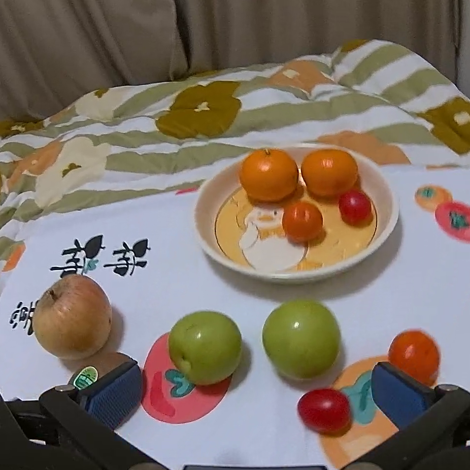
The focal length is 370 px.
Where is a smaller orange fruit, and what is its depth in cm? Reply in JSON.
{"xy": [301, 221], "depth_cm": 31.9}
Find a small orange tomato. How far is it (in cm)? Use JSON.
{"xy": [415, 354], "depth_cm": 22.4}
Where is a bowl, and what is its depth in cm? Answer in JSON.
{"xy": [389, 208], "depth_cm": 31.7}
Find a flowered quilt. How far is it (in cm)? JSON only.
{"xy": [160, 139], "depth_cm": 90.6}
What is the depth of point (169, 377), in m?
0.28
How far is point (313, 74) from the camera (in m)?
1.02
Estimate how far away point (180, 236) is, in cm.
38.1
